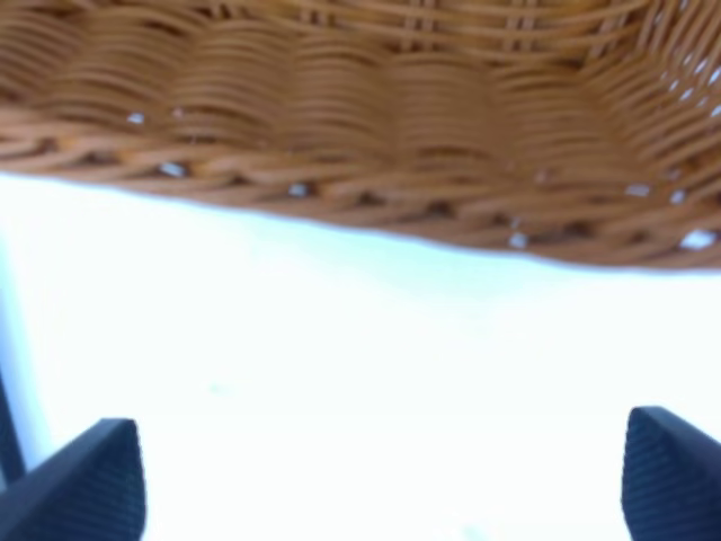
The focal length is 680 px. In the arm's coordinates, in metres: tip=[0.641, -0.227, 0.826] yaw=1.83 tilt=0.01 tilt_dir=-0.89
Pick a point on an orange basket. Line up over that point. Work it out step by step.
Orange basket: pixel (546, 129)
Where the gripper would land: (375, 242)
Error right in the picture: about 0.045 m
Error up in the picture: about 0.040 m
Picture right, in the arm's axes = (cos(yaw), sin(yaw)) = (cos(1.83), sin(1.83)) = (-0.256, 0.967)
Picture up, in the arm's axes = (-sin(yaw), cos(yaw)) = (-0.967, -0.256)
Move = error right * picture right + error up * picture up = 0.045 * (-0.256, 0.967) + 0.040 * (-0.967, -0.256) = (-0.050, 0.033) m
Goal = tip + move = (0.641, -0.227) + (-0.050, 0.033) = (0.591, -0.194) m
Distance to move = sqrt((-0.050)^2 + 0.033^2) = 0.060 m
Lined up before moving (within 0.02 m)? 0.060 >= 0.02, so no
